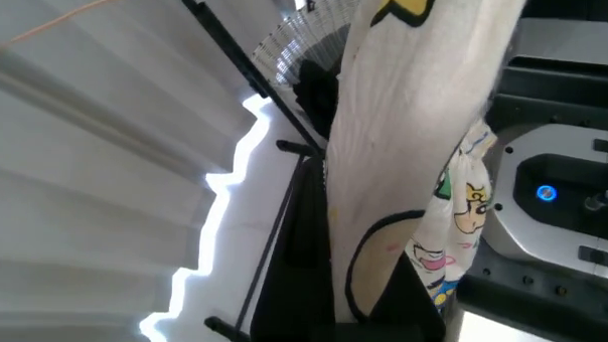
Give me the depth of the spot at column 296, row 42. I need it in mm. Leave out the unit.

1019

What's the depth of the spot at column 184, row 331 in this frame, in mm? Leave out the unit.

1169

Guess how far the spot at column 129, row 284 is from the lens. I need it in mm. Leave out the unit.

1092

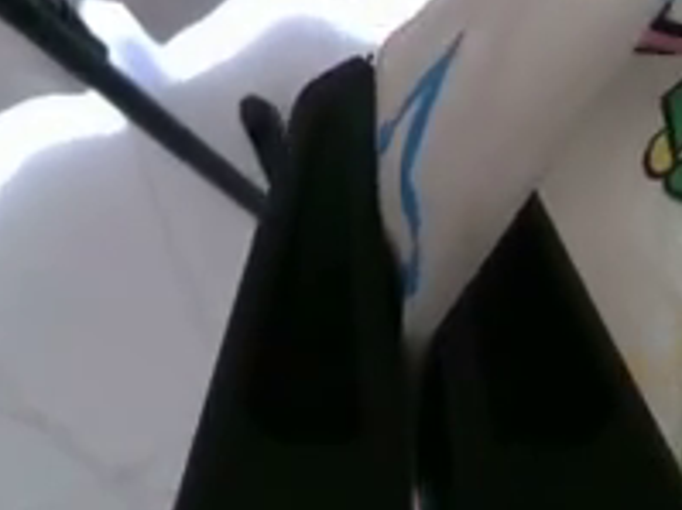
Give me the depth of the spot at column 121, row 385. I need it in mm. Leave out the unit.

1159

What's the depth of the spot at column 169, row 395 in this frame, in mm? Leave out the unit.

1145

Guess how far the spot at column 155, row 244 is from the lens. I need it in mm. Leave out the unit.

1191

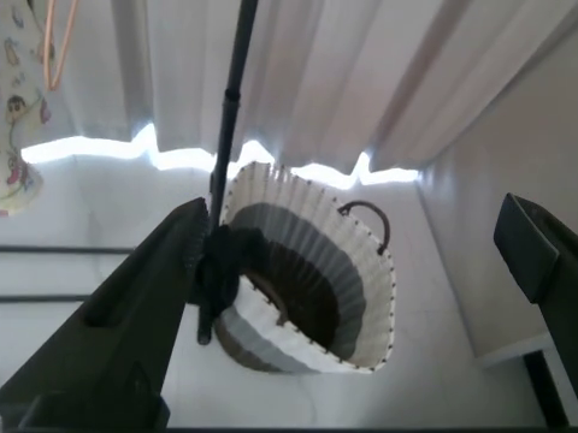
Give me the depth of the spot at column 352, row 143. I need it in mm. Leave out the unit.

1411

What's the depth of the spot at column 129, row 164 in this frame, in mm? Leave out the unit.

1328

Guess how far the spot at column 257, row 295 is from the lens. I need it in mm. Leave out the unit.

756

